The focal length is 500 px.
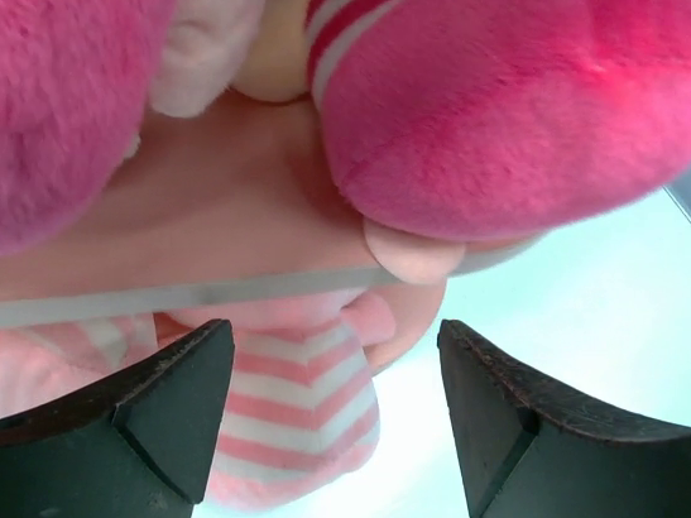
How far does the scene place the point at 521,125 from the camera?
96 mm

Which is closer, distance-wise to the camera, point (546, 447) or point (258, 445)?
point (546, 447)

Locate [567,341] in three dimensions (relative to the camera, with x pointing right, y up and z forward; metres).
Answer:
(0.166, -0.062, 0.361)

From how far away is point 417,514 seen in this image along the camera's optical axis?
28.6 centimetres

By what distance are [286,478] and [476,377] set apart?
0.495 feet

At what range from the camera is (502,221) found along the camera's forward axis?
0.11m

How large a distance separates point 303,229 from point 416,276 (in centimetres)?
3.4

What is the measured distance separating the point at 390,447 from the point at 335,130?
0.23 meters

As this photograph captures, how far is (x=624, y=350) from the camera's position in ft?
1.21

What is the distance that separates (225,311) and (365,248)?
0.11 metres

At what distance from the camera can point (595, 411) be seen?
0.08m

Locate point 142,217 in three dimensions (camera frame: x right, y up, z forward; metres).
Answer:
(-0.052, 0.010, 0.127)

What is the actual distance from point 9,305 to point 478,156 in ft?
0.36

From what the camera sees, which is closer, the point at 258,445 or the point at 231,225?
the point at 231,225

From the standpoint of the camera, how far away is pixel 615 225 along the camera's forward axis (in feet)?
1.39

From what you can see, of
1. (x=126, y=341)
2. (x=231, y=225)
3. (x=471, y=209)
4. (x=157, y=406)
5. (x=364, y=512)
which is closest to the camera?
(x=157, y=406)

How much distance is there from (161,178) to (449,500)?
25.8 cm

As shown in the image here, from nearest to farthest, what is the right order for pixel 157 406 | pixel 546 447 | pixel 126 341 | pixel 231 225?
pixel 546 447, pixel 157 406, pixel 231 225, pixel 126 341

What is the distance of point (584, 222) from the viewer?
1.366ft

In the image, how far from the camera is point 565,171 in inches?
3.98

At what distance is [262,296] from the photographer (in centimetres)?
13.6

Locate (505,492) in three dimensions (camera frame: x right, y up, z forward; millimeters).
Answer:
(27, -38, 79)

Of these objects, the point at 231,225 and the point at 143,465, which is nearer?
the point at 143,465
